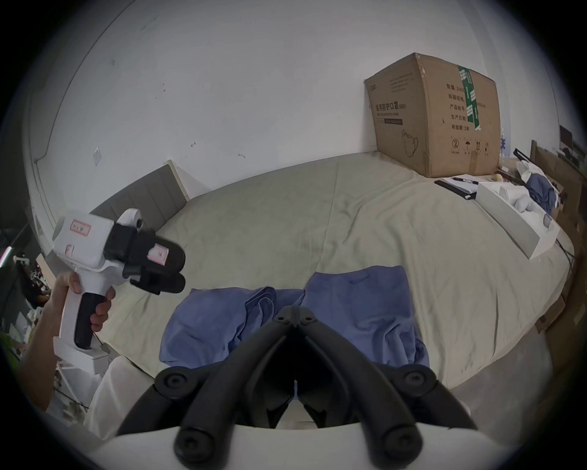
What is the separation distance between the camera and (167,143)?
101.8 cm

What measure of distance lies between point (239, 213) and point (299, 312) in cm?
61.1

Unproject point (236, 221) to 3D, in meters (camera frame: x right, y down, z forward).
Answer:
(-0.205, -0.051, 0.601)

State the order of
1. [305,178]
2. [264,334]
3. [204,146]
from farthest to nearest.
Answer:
1. [204,146]
2. [305,178]
3. [264,334]

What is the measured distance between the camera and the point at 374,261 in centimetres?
29.8

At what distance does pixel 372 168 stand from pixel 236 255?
27.01 inches

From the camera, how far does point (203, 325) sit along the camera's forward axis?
0.243 meters

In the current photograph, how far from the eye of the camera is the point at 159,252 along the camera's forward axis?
148 mm

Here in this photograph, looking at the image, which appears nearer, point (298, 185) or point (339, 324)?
point (339, 324)

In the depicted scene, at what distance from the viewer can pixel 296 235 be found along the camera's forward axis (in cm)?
43.4

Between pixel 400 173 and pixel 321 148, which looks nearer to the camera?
pixel 400 173

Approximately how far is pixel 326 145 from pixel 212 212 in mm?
814

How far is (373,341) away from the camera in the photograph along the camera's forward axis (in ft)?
0.536

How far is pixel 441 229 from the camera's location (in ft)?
0.999

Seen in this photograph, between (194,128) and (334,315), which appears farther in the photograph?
(194,128)

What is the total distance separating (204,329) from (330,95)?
1.245m

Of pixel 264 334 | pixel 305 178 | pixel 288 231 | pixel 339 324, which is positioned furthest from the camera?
pixel 305 178

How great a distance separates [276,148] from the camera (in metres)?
1.058

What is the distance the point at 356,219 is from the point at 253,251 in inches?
10.69

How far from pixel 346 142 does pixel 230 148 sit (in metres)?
0.794

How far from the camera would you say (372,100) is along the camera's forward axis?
0.784m

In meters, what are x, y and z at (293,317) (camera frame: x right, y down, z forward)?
(0.000, 0.046, 0.091)

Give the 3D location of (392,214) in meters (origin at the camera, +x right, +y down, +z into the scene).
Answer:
(0.252, -0.054, 0.396)
